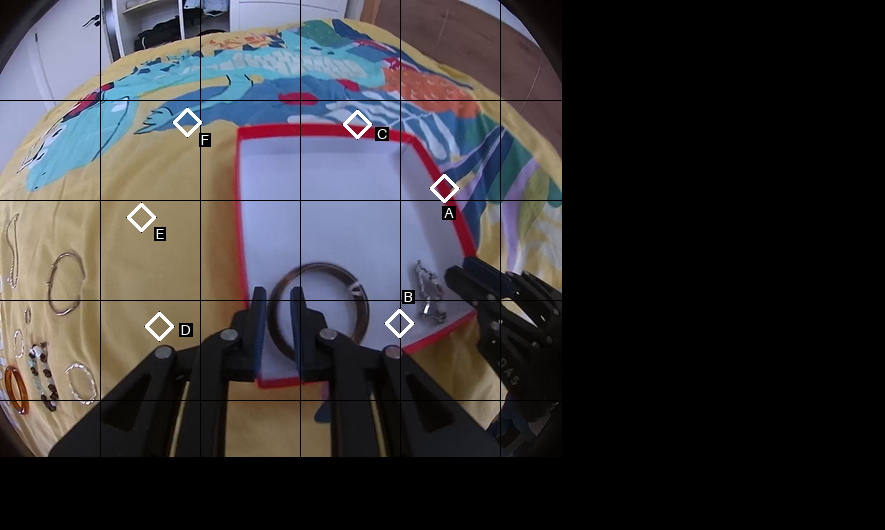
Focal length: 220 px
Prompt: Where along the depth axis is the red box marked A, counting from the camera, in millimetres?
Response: 172 millimetres

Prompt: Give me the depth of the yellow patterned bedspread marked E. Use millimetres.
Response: 173 millimetres

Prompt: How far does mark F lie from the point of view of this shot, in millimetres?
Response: 240 millimetres

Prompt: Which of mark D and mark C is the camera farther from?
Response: Mark C

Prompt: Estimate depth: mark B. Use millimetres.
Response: 146 millimetres

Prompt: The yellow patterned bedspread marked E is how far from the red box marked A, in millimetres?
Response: 304 millimetres

